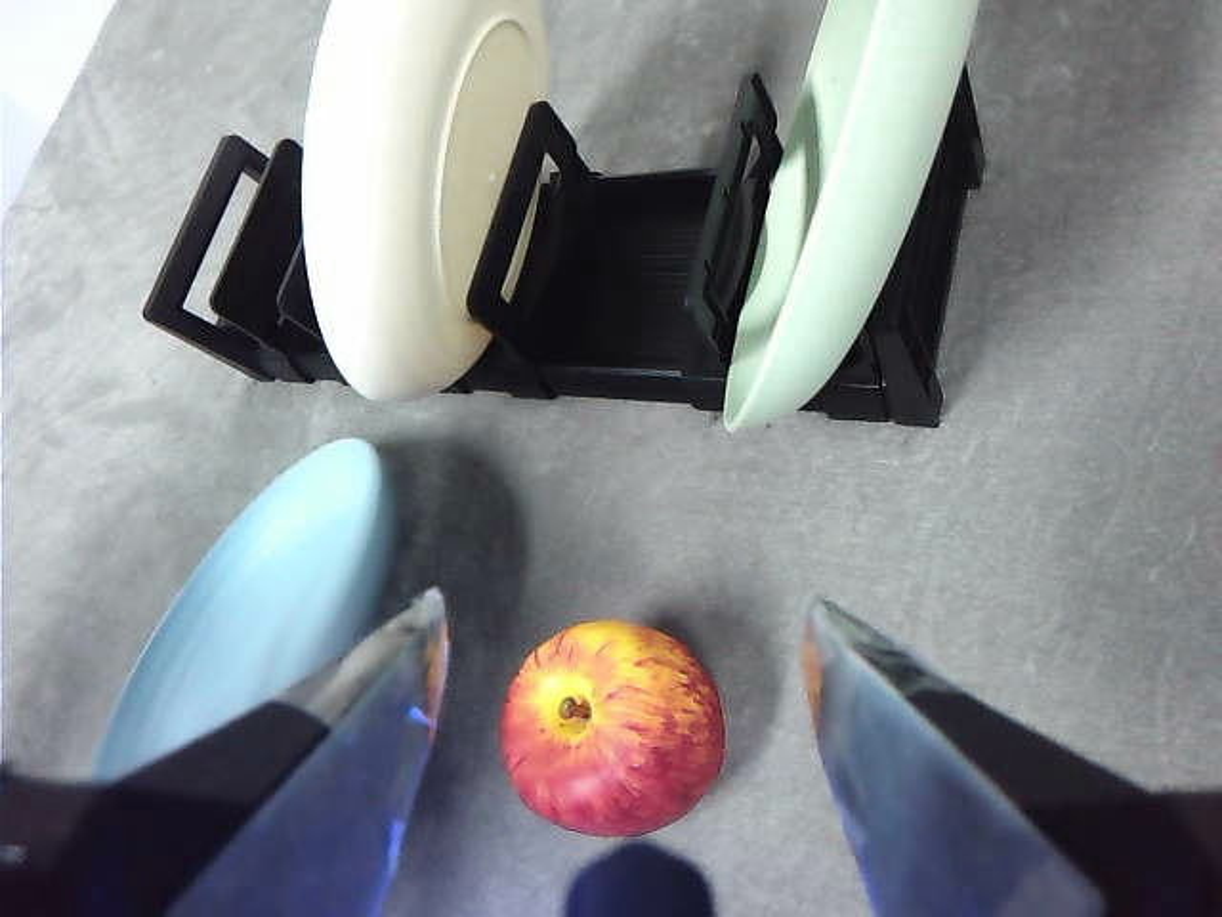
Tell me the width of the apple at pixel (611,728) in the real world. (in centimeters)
It measures about 7.5 cm.
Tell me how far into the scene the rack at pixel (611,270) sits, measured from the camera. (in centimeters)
The camera is 42.1 cm from the rack at pixel (611,270).
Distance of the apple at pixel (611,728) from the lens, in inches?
Close to 10.6 in.
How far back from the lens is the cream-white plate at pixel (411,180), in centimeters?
The depth is 28.2 cm.
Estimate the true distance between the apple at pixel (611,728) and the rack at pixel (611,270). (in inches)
Just about 9.1 in.
